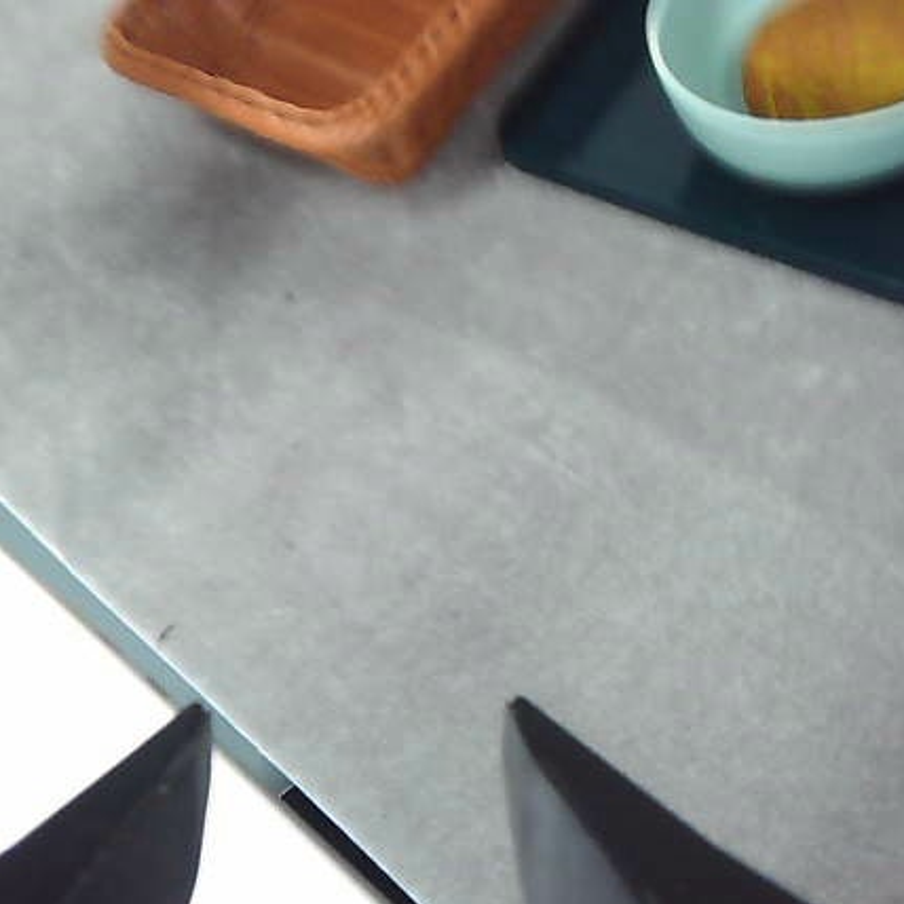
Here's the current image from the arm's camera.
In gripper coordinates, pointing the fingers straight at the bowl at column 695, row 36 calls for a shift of 12.3 cm to the right and 10.4 cm up.
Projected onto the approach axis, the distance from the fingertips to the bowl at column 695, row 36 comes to 27.8 cm.
